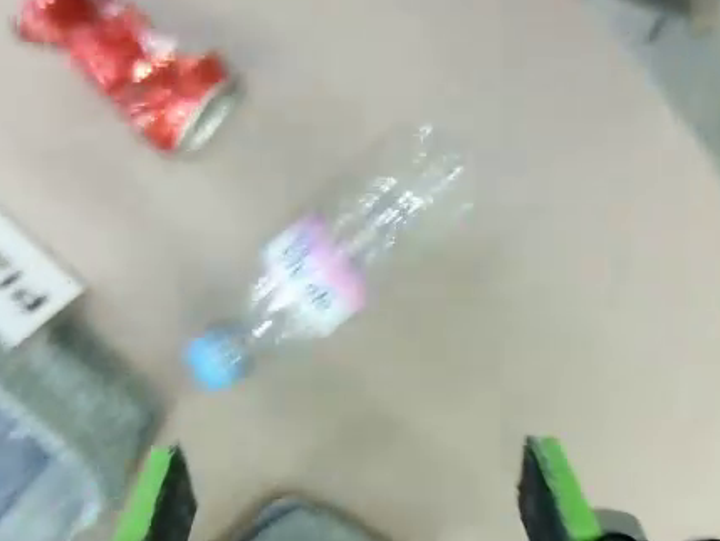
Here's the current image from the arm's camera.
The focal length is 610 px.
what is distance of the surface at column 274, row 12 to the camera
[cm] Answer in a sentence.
Looking through the camera, the surface at column 274, row 12 is about 31.8 cm away.

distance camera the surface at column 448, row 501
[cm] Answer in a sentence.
Relative to the camera, the surface at column 448, row 501 sits at a depth of 36.5 cm.

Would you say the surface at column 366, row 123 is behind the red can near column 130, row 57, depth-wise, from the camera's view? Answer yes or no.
Yes

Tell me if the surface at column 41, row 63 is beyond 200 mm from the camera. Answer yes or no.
Yes

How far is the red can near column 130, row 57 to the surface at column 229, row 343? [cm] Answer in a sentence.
The actual distance between the red can near column 130, row 57 and the surface at column 229, row 343 is close to 15.4 cm.

